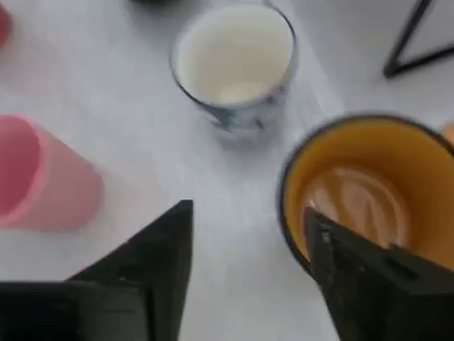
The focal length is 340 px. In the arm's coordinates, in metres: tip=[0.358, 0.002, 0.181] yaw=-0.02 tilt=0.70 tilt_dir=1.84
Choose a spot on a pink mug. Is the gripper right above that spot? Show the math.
Pink mug: at (19, 183)
Where the gripper would land: (275, 243)
Gap right in the image: about -0.228 m
Gap up in the image: about 0.052 m
Image right, in the arm's axes = (cos(yaw), sin(yaw)) = (cos(-0.02), sin(-0.02)) = (1.000, -0.020)
Image up, in the arm's axes = (-sin(yaw), cos(yaw)) = (0.020, 1.000)
Move = gap right * image right + gap up * image up = -0.228 * (1.000, -0.020) + 0.052 * (0.020, 1.000) = (-0.227, 0.057) m
Target = tip + move = (0.358, 0.002) + (-0.227, 0.057) = (0.131, 0.059) m
Length of the move = sqrt((-0.227)^2 + 0.057^2) = 0.234 m
Lined up (within 0.02 m)? 0.234 >= 0.02, so no
